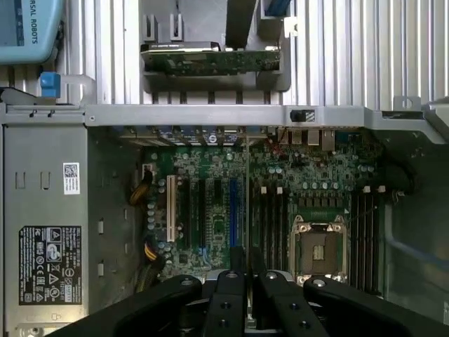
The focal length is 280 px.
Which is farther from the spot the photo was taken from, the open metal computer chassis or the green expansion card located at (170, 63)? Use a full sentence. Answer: Of the open metal computer chassis and the green expansion card located at (170, 63), the one sitting further away is the green expansion card.
